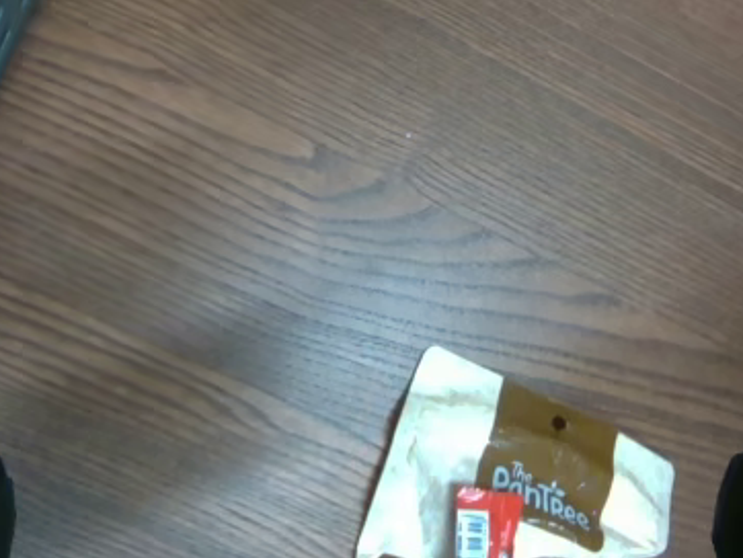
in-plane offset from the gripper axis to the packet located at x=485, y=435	2.5 inches right and 5.9 inches down
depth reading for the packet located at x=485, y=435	12.8 inches
